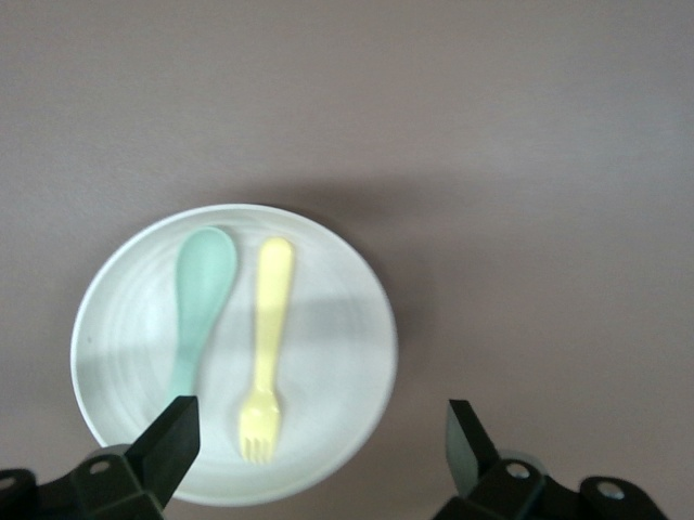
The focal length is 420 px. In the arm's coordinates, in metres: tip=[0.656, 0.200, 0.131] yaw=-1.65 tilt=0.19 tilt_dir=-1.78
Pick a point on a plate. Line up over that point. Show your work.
Plate: pixel (338, 351)
Going straight down, the gripper lands at: (300, 332)
Gap right in the picture ≈ 0.027 m
Gap up in the picture ≈ -0.016 m
Picture right, in the arm's axes = (cos(yaw), sin(yaw)) = (cos(-1.65), sin(-1.65)) = (-0.079, -0.997)
Picture up, in the arm's axes = (-sin(yaw), cos(yaw)) = (0.997, -0.079)
Move = gap right × picture right + gap up × picture up = 0.027 × (-0.079, -0.997) + (-0.016) × (0.997, -0.079) = (-0.018, -0.026) m
New position = tip + move = (0.656, 0.200) + (-0.018, -0.026) = (0.638, 0.174) m
Length of the move = √((-0.018)² + (-0.026)²) = 0.032 m
Lined up before the move (within 0.02 m)? 0.032 ≥ 0.02, so no
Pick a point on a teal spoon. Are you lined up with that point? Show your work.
Teal spoon: pixel (208, 260)
Going straight down, the gripper lands at: (300, 332)
Gap right in the picture ≈ -0.057 m
Gap up in the picture ≈ 0.055 m
Picture right, in the arm's axes = (cos(yaw), sin(yaw)) = (cos(-1.65), sin(-1.65)) = (-0.079, -0.997)
Picture up, in the arm's axes = (-sin(yaw), cos(yaw)) = (0.997, -0.079)
Move = gap right × picture right + gap up × picture up = -0.057 × (-0.079, -0.997) + 0.055 × (0.997, -0.079) = (0.059, 0.052) m
New position = tip + move = (0.656, 0.200) + (0.059, 0.052) = (0.715, 0.252) m
Length of the move = √(0.059² + 0.052²) = 0.079 m
Lined up (within 0.02 m)? 0.079 ≥ 0.02, so no
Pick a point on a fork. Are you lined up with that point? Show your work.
Fork: pixel (258, 417)
Going straight down, the gripper lands at: (300, 332)
Gap right in the picture ≈ -0.031 m
Gap up in the picture ≈ -0.056 m
Picture right, in the arm's axes = (cos(yaw), sin(yaw)) = (cos(-1.65), sin(-1.65)) = (-0.079, -0.997)
Picture up, in the arm's axes = (-sin(yaw), cos(yaw)) = (0.997, -0.079)
Move = gap right × picture right + gap up × picture up = -0.031 × (-0.079, -0.997) + (-0.056) × (0.997, -0.079) = (-0.053, 0.035) m
New position = tip + move = (0.656, 0.200) + (-0.053, 0.035) = (0.603, 0.235) m
Length of the move = √((-0.053)² + 0.035²) = 0.064 m
Lined up (within 0.02 m)? 0.064 ≥ 0.02, so no
